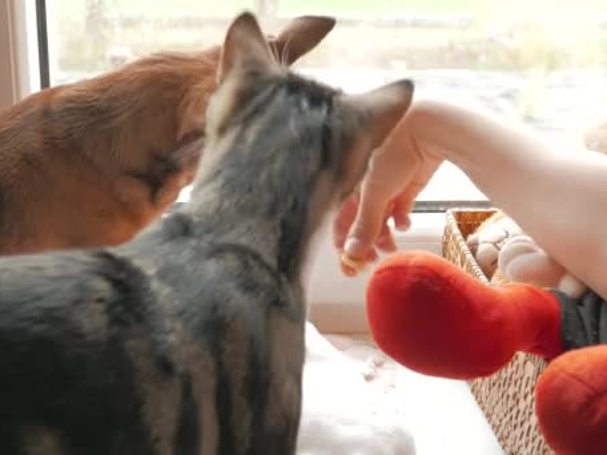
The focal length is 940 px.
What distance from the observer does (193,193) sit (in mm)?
687

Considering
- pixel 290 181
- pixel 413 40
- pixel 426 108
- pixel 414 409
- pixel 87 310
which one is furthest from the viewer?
pixel 413 40

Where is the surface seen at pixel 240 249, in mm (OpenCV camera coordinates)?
(-42, 15, 621)

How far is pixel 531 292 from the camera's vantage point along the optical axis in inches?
35.4

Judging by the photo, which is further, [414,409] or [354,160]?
[414,409]

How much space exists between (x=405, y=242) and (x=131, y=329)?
33.1 inches

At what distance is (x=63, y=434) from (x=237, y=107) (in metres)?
0.34

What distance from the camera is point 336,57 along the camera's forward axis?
139cm

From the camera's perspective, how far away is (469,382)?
3.87 ft

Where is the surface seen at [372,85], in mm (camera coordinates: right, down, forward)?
(102, -212, 1404)

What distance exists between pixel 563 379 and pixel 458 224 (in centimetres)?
50

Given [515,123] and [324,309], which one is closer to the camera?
[515,123]

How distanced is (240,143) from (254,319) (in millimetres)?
160

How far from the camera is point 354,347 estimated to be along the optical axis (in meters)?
1.30

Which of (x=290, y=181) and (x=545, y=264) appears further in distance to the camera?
(x=545, y=264)

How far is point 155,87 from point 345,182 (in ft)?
1.18

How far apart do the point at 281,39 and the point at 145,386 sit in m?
0.57

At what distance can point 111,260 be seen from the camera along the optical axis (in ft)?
1.86

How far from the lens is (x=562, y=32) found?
4.70 ft

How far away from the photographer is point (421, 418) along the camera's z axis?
1.12 meters

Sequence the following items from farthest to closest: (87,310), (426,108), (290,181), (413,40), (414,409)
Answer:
1. (413,40)
2. (414,409)
3. (426,108)
4. (290,181)
5. (87,310)

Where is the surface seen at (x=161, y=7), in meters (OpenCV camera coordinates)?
(-0.20, -0.31, 1.33)

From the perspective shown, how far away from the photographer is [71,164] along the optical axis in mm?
1003
